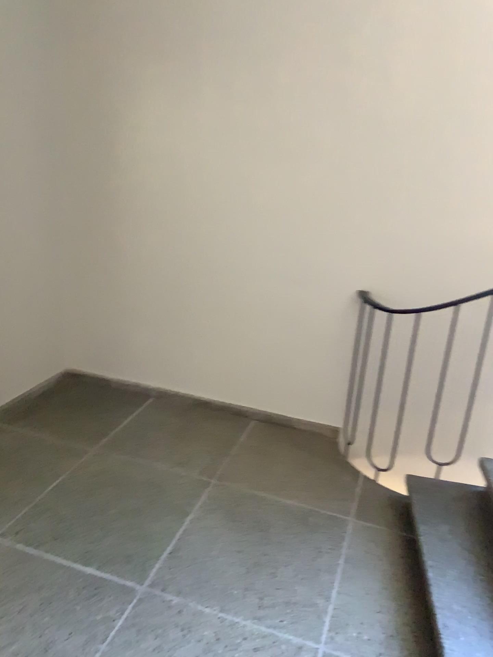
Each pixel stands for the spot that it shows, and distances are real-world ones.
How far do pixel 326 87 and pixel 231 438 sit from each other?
1.93m

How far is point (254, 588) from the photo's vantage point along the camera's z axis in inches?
81.1

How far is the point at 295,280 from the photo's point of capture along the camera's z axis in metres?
3.02

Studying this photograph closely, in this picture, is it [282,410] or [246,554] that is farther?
[282,410]

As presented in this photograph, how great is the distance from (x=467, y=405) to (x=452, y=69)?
1610 millimetres

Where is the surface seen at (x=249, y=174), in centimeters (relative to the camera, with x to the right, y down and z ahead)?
(2, -79, 293)

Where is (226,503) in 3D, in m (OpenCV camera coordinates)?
(-0.09, 0.84, 2.53)

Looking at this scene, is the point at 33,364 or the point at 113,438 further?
the point at 33,364

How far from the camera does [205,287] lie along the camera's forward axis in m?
3.20

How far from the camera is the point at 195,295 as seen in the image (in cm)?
323

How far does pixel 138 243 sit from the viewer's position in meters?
3.25

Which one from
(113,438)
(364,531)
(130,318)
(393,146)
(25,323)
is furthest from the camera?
(130,318)

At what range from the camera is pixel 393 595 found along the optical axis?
2084 millimetres

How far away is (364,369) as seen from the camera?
3.02 meters

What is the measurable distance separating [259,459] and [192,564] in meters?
0.84

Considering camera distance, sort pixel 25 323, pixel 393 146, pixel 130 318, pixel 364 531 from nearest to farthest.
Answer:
pixel 364 531 < pixel 393 146 < pixel 25 323 < pixel 130 318

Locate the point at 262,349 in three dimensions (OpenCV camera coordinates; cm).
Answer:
(10, 16, 320)

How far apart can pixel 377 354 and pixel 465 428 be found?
0.58 m

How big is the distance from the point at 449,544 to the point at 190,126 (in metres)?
2.37

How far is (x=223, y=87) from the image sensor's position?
2836mm

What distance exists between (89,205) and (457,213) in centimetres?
207

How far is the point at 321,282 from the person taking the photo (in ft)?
9.77

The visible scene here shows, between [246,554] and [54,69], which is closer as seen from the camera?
[246,554]
